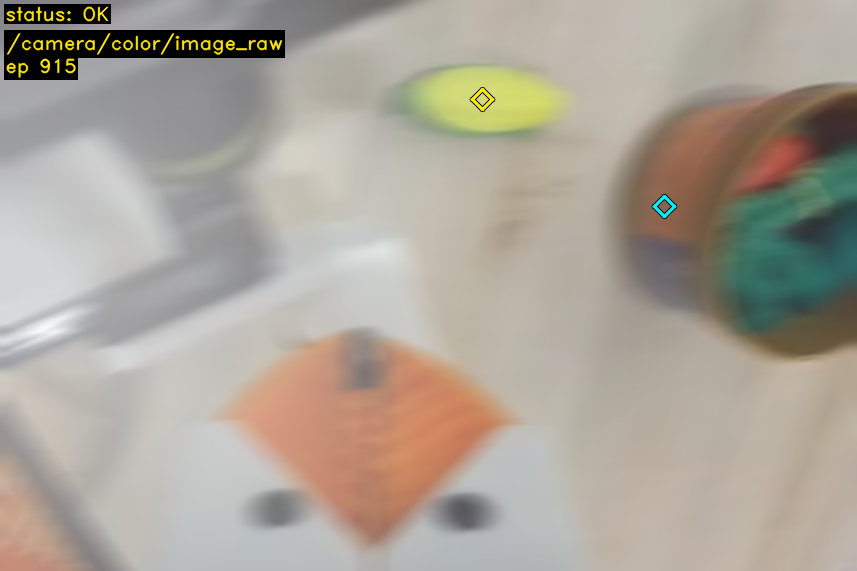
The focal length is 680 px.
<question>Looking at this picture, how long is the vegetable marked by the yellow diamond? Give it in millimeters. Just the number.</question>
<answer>89</answer>
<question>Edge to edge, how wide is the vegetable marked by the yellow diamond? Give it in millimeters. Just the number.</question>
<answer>35</answer>
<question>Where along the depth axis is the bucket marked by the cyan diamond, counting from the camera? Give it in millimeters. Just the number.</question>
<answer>365</answer>
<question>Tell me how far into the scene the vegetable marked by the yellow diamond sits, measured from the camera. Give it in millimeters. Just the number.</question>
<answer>342</answer>
